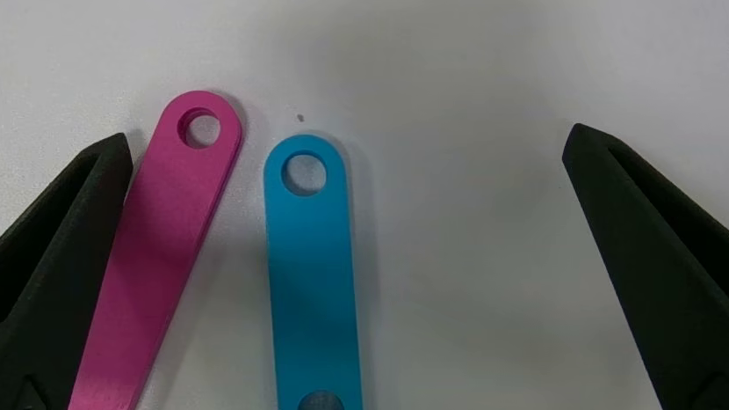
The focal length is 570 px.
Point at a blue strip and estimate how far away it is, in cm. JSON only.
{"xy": [308, 218], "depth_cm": 12.2}
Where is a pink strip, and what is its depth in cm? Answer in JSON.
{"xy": [176, 192], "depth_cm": 12.3}
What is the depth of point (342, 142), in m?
0.131
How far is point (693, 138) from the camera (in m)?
0.133
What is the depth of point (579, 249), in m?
0.130
